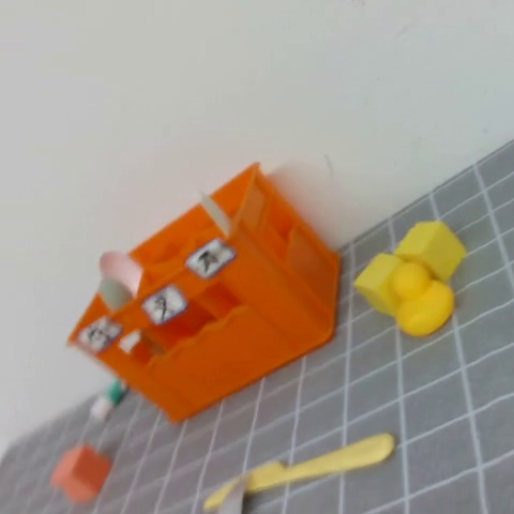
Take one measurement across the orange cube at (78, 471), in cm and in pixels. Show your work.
Real span ≈ 4.7 cm
Edge pixels: (61, 460), (101, 487)
Span in pixels = sqrt((101 - 61)^2 + (487 - 460)^2) = 48 px
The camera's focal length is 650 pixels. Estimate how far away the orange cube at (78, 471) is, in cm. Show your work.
Depth = focal length * real span / span in pixels = 650 * 4.7 / 48 = 63.6 cm
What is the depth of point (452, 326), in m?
0.47
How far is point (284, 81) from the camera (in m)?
0.60
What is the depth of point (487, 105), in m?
0.60
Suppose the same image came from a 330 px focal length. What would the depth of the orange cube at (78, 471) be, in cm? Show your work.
Depth = focal length * real span / span in pixels = 330 * 4.7 / 48 = 32.3 cm
